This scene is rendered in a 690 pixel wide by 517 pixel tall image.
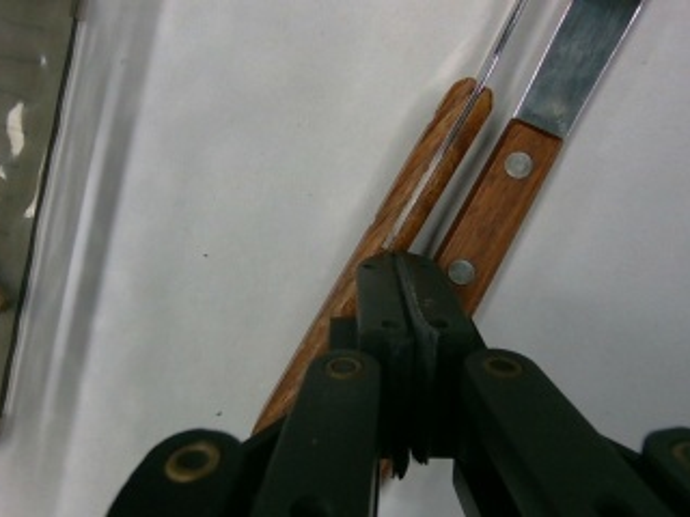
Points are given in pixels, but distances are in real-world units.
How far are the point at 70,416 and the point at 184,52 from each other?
113mm

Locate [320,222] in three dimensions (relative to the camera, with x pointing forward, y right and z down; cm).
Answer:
(12.4, -0.6, -0.9)

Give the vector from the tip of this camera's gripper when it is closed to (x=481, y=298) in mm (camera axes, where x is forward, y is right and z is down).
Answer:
(2, 22, 2)

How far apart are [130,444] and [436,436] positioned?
10.4cm

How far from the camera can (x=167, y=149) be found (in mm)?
133

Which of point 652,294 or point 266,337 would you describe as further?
point 266,337

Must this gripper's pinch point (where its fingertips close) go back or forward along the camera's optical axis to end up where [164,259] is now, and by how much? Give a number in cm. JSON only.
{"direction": "forward", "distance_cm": 2.1}

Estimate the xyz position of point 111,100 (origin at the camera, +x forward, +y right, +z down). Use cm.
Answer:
(13.7, -6.8, -4.6)

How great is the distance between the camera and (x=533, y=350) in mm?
113

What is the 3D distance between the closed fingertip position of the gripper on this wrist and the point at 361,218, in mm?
21

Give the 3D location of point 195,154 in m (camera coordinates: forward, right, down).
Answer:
(0.131, -0.042, -0.029)

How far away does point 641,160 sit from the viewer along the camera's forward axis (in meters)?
0.106

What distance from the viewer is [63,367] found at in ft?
0.468

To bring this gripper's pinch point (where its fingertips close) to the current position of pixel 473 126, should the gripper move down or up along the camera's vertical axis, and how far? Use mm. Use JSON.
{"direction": "up", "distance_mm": 37}

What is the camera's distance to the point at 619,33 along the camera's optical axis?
10.3 centimetres

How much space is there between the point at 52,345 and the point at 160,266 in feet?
0.146

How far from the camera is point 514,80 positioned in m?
0.112

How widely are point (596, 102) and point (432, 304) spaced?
0.070m

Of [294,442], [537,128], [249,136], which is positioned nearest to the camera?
[294,442]

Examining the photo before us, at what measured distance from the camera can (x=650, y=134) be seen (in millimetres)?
106

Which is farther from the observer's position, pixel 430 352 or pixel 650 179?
pixel 650 179

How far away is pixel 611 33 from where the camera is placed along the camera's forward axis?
104mm

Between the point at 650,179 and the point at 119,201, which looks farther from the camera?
the point at 119,201

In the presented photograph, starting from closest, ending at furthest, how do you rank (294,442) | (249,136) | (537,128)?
1. (294,442)
2. (537,128)
3. (249,136)

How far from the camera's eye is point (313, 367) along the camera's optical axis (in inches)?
2.62

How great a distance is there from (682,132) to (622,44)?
25 mm
